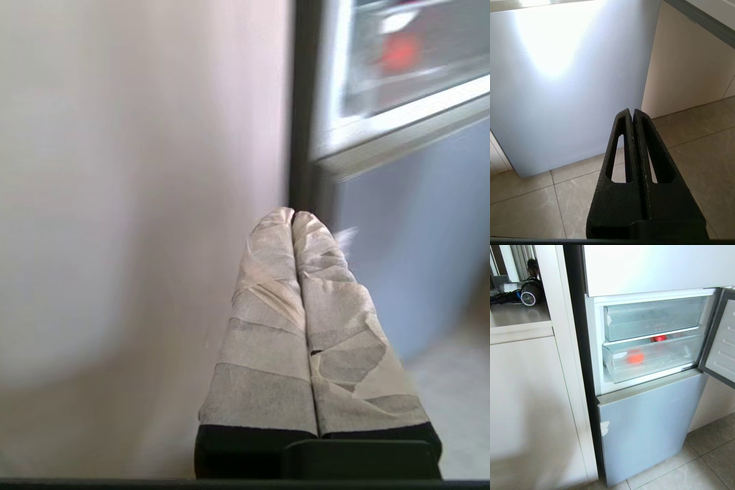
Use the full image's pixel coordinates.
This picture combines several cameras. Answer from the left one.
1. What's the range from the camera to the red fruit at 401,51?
About 60.9 cm from the camera.
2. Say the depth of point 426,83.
68.0 cm from the camera.
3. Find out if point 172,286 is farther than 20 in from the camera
Yep
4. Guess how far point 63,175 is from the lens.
43.1 cm from the camera.
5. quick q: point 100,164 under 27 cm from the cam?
Nope
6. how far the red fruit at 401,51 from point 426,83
It comes to 9.7 cm.
